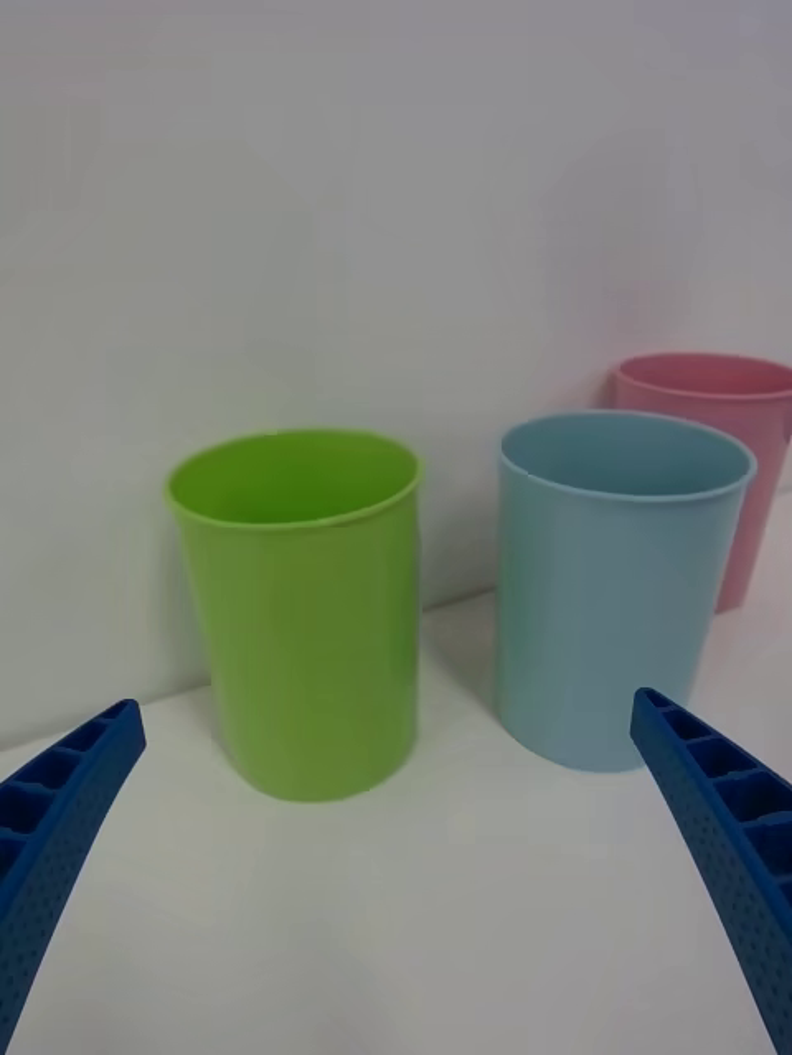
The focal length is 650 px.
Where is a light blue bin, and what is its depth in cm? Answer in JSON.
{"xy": [611, 554], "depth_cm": 38.8}
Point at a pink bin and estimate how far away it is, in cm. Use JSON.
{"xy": [758, 404], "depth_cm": 52.9}
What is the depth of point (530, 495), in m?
0.40
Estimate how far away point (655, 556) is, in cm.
38.5
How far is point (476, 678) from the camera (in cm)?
57.0
